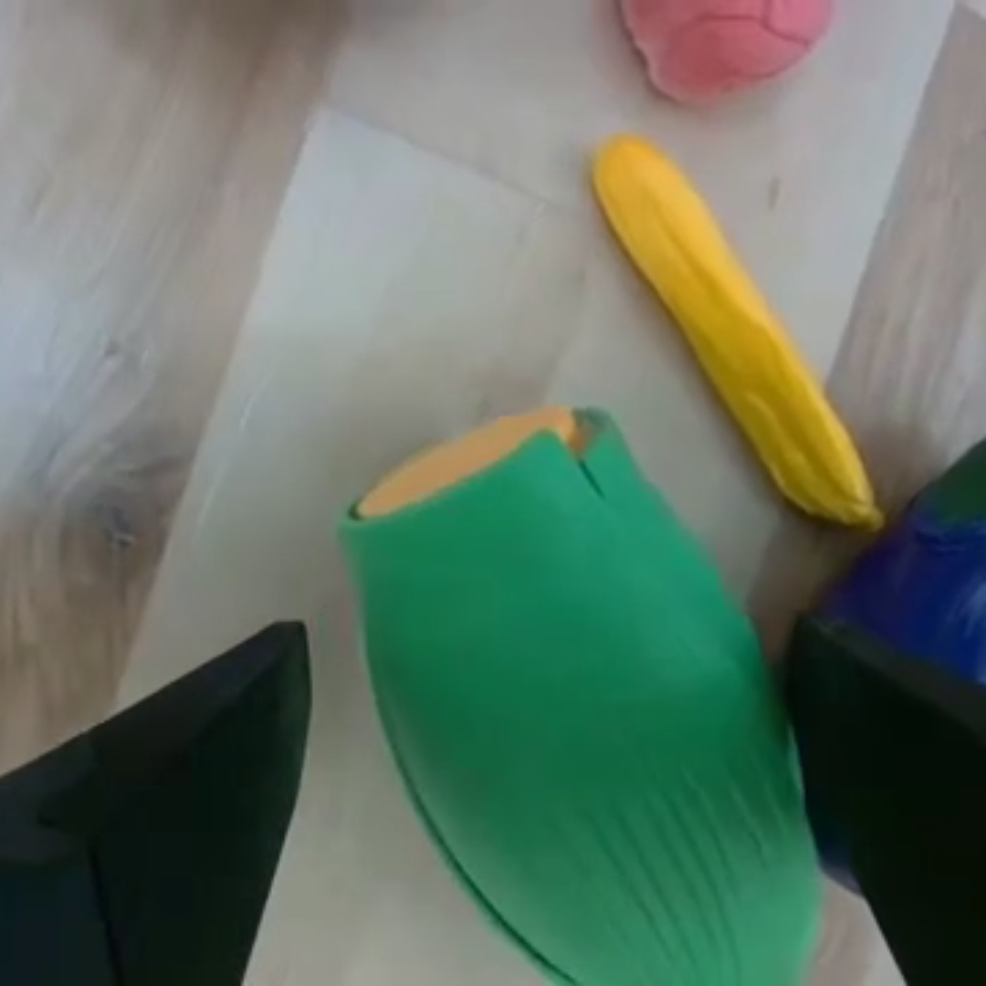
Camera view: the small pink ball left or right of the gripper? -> Right
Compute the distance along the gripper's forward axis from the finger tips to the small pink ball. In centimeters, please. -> 3 cm
